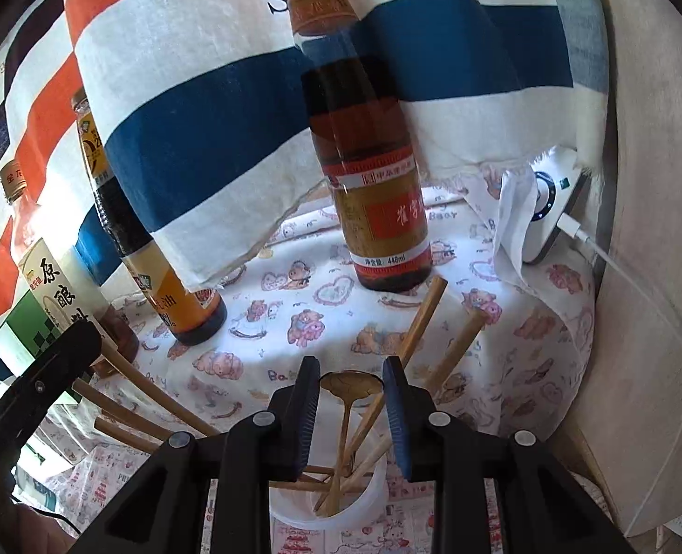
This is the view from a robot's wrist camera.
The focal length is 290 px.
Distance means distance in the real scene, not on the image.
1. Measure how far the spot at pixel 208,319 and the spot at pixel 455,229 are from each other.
237 mm
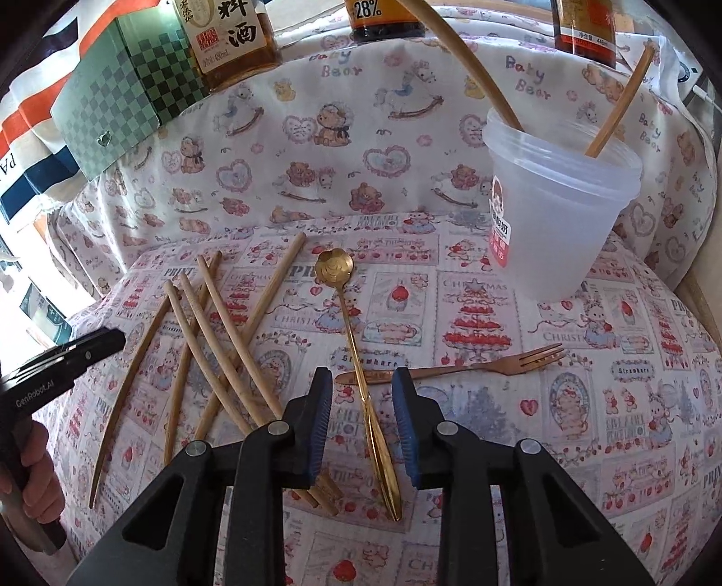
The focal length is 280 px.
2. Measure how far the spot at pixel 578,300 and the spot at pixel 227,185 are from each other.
303 mm
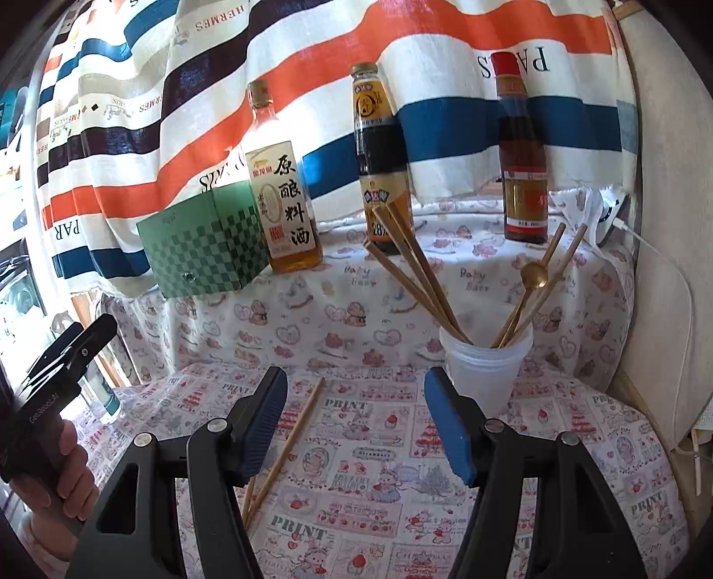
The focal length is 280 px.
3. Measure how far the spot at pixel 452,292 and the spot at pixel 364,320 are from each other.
113 mm
